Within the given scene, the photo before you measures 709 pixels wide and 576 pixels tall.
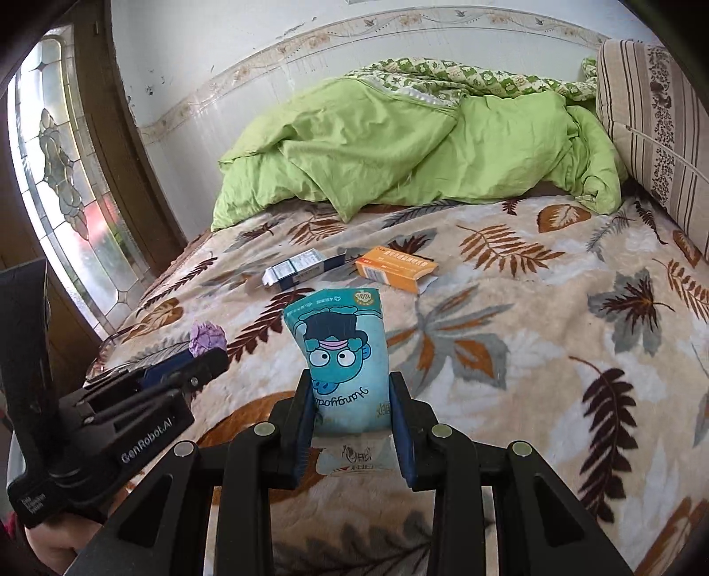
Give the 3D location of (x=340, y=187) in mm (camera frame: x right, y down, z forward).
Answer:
(-18, -231, 496)

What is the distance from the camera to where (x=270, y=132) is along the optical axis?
511 millimetres

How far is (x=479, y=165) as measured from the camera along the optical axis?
0.453 m

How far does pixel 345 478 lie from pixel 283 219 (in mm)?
559

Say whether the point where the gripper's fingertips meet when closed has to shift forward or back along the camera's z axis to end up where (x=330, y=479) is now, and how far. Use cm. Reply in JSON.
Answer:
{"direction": "forward", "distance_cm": 3.6}

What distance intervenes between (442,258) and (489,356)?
174 millimetres

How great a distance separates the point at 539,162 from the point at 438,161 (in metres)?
0.219

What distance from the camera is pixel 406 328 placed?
0.272m

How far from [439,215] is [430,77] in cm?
46.6

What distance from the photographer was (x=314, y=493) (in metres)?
0.158

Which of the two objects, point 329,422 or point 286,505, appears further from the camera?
point 286,505

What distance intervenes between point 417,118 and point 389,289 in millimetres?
413

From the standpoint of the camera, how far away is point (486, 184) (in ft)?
1.482

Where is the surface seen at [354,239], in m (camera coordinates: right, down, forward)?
(0.008, -0.109, 0.443)

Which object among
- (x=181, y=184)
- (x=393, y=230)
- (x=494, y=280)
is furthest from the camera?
(x=181, y=184)

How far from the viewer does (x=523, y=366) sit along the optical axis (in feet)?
0.636

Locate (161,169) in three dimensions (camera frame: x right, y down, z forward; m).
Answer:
(-0.803, -0.579, 0.844)

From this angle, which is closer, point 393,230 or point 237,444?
point 237,444

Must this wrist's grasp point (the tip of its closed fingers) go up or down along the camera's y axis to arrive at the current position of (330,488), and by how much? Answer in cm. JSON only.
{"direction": "down", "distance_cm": 9.1}

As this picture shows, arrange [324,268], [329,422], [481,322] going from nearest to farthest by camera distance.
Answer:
[329,422], [481,322], [324,268]

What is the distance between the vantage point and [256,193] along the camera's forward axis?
58.3 centimetres

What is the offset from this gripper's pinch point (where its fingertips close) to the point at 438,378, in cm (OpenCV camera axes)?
(7.4, 2.5, 8.7)

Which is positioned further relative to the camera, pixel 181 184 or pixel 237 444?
pixel 181 184

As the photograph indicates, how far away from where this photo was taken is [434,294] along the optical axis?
0.975 feet

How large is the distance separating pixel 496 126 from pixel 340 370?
601mm

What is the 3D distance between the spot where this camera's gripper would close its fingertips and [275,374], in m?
0.158

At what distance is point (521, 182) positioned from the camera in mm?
425
